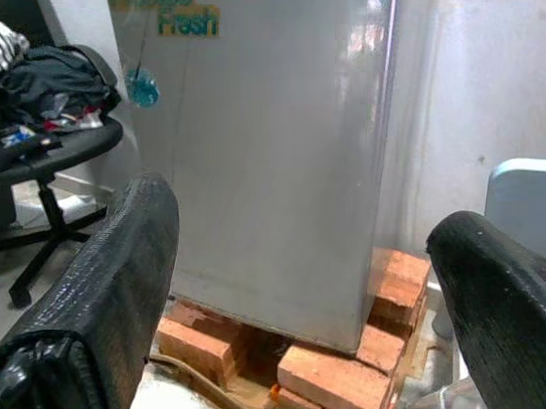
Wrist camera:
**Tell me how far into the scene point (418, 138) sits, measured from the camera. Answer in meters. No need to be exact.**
0.93 meters

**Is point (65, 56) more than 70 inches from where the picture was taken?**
no

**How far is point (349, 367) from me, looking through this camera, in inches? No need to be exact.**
30 inches

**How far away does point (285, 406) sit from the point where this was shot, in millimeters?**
802 millimeters

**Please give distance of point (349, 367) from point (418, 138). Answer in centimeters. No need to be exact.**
52 centimeters

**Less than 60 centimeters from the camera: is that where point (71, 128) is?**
no

